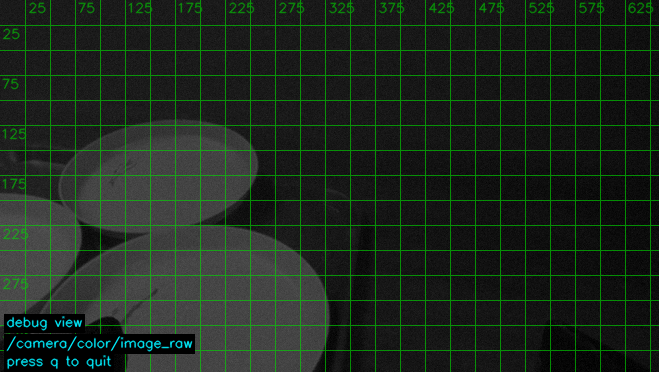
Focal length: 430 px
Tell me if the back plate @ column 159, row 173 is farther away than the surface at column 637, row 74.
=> Nope.
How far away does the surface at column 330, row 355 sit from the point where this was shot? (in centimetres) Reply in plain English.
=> Roughly 29.1 centimetres.
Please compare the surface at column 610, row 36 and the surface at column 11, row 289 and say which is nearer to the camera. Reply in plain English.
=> The surface at column 11, row 289, it seems.
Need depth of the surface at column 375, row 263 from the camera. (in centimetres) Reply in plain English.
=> I'd estimate 37.5 centimetres.
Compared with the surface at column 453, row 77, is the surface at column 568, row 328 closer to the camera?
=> Yep.
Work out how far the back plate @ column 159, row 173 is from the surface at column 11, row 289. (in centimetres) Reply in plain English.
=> I get 17.1 centimetres.
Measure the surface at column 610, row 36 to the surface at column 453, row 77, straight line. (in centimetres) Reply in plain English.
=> That's roughly 18.6 centimetres.
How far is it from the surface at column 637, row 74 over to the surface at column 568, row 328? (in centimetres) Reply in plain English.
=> My estimate is 57.4 centimetres.
